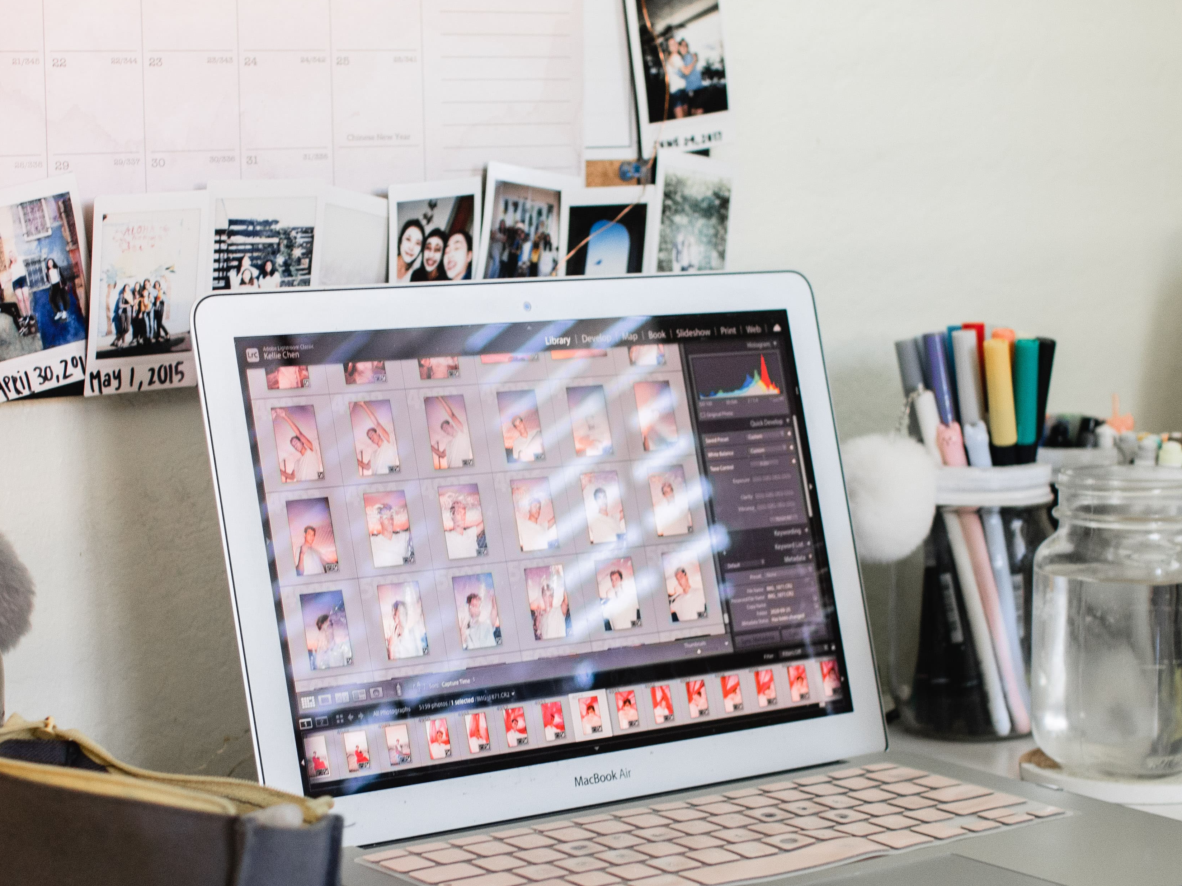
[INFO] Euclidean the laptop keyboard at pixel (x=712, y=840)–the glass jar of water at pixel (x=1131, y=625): 0.202 metres
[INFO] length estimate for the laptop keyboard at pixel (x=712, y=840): 0.243 metres
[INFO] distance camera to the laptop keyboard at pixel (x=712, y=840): 0.934 metres
